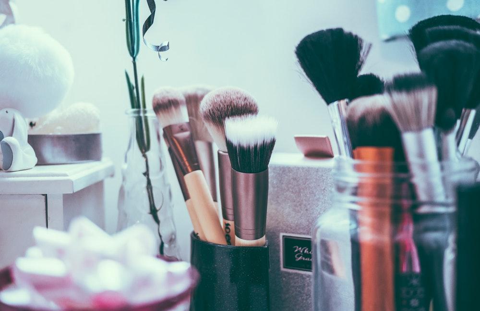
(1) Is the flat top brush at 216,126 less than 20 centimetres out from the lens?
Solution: no
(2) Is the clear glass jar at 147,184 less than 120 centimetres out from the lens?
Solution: yes
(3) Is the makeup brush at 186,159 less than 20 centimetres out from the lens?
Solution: no
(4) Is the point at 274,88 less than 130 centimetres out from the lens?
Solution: yes
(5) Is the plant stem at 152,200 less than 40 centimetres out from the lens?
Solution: no
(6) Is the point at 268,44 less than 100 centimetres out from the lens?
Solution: yes
